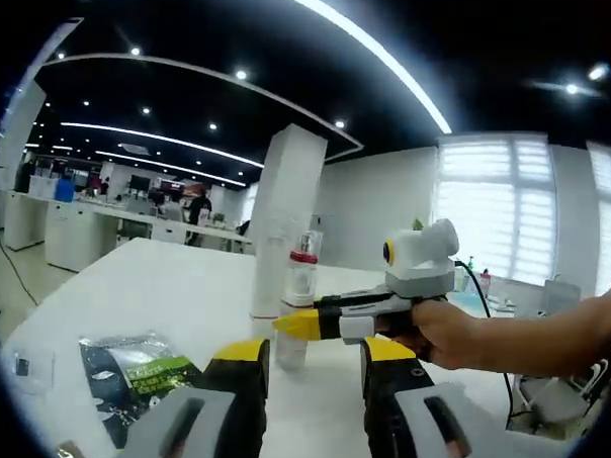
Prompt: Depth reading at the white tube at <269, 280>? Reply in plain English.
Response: That's 0.28 metres.

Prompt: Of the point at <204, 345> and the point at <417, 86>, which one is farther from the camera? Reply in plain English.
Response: That's the point at <417, 86>.

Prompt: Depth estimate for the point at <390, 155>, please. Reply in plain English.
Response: Maybe 3.04 metres.

